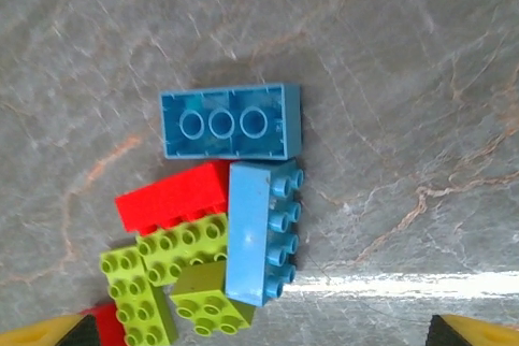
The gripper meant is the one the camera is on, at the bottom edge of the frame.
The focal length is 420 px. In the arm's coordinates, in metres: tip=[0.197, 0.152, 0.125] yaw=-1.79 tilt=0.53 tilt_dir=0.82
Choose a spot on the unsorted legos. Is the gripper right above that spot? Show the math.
Unsorted legos: at (203, 233)
Where the gripper would land: (372, 211)
Gap right in the picture ≈ -0.084 m
Gap up in the picture ≈ -0.020 m
Picture right, in the arm's axes = (cos(yaw), sin(yaw)) = (cos(-1.79), sin(-1.79)) = (-0.217, -0.976)
Picture up, in the arm's axes = (-sin(yaw), cos(yaw)) = (0.976, -0.217)
Move = gap right * picture right + gap up * picture up = -0.084 * (-0.217, -0.976) + (-0.020) * (0.976, -0.217) = (-0.001, 0.086) m
Goal = tip + move = (0.197, 0.152) + (-0.001, 0.086) = (0.196, 0.238) m
Distance to move = sqrt((-0.001)^2 + 0.086^2) = 0.086 m
Lined up (within 0.02 m)? 0.086 >= 0.02, so no
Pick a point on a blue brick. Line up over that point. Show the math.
Blue brick: at (260, 233)
Where the gripper would land: (372, 211)
Gap right in the picture ≈ -0.040 m
Gap up in the picture ≈ -0.007 m
Picture right, in the arm's axes = (cos(yaw), sin(yaw)) = (cos(-1.79), sin(-1.79)) = (-0.217, -0.976)
Picture up, in the arm's axes = (-sin(yaw), cos(yaw)) = (0.976, -0.217)
Move = gap right * picture right + gap up * picture up = -0.040 * (-0.217, -0.976) + (-0.007) * (0.976, -0.217) = (0.002, 0.041) m
Goal = tip + move = (0.197, 0.152) + (0.002, 0.041) = (0.199, 0.193) m
Distance to move = sqrt(0.002^2 + 0.041^2) = 0.041 m
Already lined up (within 0.02 m)? 0.041 >= 0.02, so no
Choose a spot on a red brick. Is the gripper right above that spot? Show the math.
Red brick: at (169, 206)
Where the gripper would land: (372, 211)
Gap right in the picture ≈ -0.088 m
Gap up in the picture ≈ 0.000 m
Picture right, in the arm's axes = (cos(yaw), sin(yaw)) = (cos(-1.79), sin(-1.79)) = (-0.217, -0.976)
Picture up, in the arm's axes = (-sin(yaw), cos(yaw)) = (0.976, -0.217)
Move = gap right * picture right + gap up * picture up = -0.088 * (-0.217, -0.976) + 0.000 * (0.976, -0.217) = (0.019, 0.086) m
Goal = tip + move = (0.197, 0.152) + (0.019, 0.086) = (0.216, 0.238) m
Distance to move = sqrt(0.019^2 + 0.086^2) = 0.088 m
Lined up (within 0.02 m)? 0.088 >= 0.02, so no
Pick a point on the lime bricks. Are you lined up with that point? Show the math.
Lime bricks: at (181, 244)
Where the gripper would land: (372, 211)
Gap right in the picture ≈ -0.099 m
Gap up in the picture ≈ -0.028 m
Picture right, in the arm's axes = (cos(yaw), sin(yaw)) = (cos(-1.79), sin(-1.79)) = (-0.217, -0.976)
Picture up, in the arm's axes = (-sin(yaw), cos(yaw)) = (0.976, -0.217)
Move = gap right * picture right + gap up * picture up = -0.099 * (-0.217, -0.976) + (-0.028) * (0.976, -0.217) = (-0.006, 0.103) m
Goal = tip + move = (0.197, 0.152) + (-0.006, 0.103) = (0.191, 0.255) m
Distance to move = sqrt((-0.006)^2 + 0.103^2) = 0.103 m
Lined up (within 0.02 m)? 0.103 >= 0.02, so no
